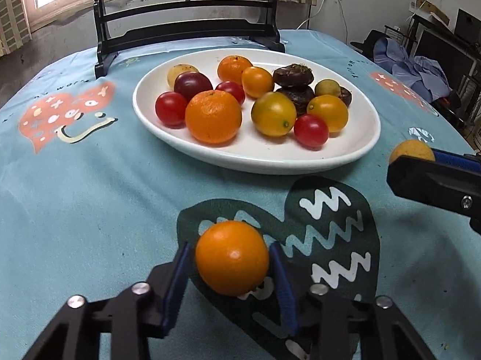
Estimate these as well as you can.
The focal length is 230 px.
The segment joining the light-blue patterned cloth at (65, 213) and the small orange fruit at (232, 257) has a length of 13.2 cm.
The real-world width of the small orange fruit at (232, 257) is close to 3.6 cm.
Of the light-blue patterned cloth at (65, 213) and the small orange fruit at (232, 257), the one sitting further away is the light-blue patterned cloth.
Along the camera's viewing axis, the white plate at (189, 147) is 13.7 cm out.
